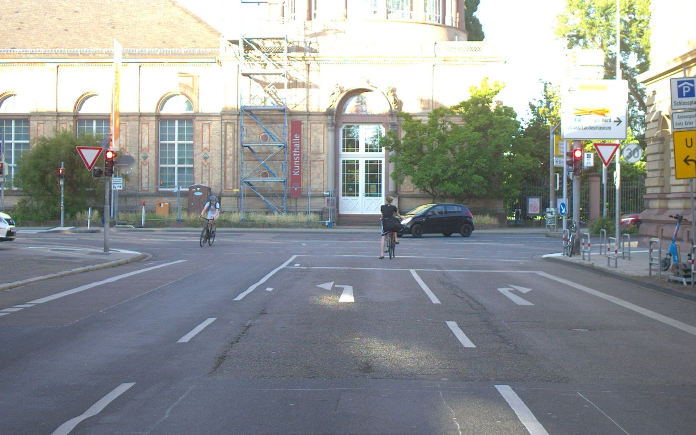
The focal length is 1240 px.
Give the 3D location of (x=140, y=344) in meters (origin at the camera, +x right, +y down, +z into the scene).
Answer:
(-2.25, 1.43, 13.60)

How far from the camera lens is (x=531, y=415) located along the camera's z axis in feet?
29.6

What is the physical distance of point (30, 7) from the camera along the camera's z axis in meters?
79.8

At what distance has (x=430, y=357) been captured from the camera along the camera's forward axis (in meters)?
12.5

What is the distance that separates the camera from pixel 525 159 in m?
68.9

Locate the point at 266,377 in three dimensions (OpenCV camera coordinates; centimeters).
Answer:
(-70, 144, 1091)

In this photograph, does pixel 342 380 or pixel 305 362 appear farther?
pixel 305 362

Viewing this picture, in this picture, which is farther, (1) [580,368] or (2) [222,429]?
(1) [580,368]

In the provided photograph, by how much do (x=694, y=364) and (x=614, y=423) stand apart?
3828mm

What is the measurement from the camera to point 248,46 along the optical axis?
71768mm

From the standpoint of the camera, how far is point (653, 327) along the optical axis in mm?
16173

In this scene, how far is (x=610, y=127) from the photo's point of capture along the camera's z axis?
37.9 meters

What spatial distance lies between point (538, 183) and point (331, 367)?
213ft

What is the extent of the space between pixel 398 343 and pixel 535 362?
2.06 m

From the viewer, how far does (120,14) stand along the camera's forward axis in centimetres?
7809

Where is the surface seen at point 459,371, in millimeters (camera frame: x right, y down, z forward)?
(1052, 1447, 11453)

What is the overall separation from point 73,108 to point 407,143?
66.8ft

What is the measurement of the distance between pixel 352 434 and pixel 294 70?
6227 cm

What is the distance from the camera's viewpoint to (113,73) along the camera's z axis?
7351cm

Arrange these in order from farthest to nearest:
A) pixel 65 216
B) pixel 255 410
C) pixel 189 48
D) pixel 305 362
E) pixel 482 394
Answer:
pixel 189 48
pixel 65 216
pixel 305 362
pixel 482 394
pixel 255 410

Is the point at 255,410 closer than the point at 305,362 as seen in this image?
Yes

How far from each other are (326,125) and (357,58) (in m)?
4.20

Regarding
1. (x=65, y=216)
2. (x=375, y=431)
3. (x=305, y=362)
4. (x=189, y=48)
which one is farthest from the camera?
(x=189, y=48)
